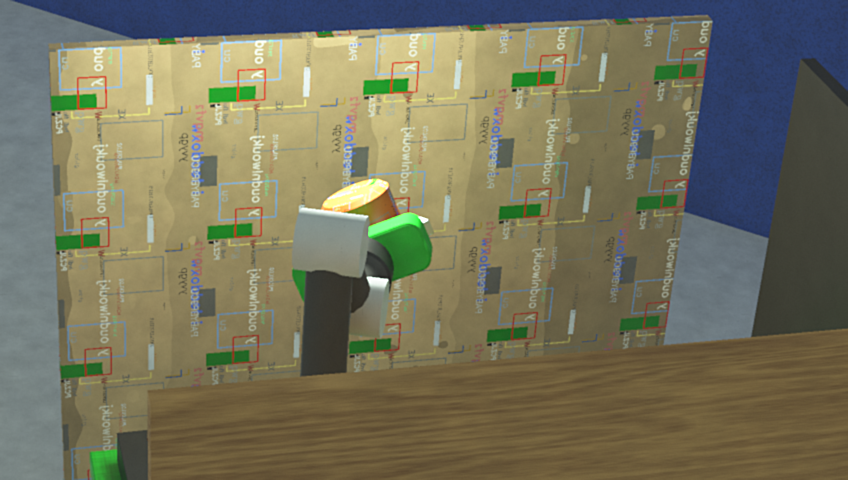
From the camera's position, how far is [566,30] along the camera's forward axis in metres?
2.704

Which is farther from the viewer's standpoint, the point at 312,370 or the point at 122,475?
the point at 122,475

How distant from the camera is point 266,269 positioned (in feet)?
9.116

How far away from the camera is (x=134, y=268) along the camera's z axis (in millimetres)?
2723

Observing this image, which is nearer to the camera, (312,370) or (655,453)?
(655,453)

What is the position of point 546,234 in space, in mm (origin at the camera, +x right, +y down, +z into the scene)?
(183, -8, 2870)

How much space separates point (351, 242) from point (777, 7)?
270.3cm

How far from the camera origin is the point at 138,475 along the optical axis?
2.347 metres

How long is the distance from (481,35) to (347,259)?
856mm

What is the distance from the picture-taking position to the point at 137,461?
237.1 centimetres

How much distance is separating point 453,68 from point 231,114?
31.7 centimetres

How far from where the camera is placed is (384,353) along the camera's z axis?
9.532ft

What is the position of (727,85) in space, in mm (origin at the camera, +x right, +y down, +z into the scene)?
(715, -364, 4532)

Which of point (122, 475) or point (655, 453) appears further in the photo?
point (122, 475)

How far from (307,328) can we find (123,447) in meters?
0.544

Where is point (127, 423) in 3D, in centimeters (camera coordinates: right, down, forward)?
(-44.0, 27.2, 285.3)

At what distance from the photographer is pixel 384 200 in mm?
2199

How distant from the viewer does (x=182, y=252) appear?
2.730m

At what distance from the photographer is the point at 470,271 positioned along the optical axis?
286.9cm

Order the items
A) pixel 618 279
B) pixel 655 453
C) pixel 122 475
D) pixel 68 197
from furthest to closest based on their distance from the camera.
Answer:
pixel 618 279 > pixel 68 197 > pixel 122 475 > pixel 655 453

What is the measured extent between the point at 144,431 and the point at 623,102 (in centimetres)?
85.8

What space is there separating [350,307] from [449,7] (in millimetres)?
2960

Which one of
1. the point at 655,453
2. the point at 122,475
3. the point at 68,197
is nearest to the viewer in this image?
the point at 655,453
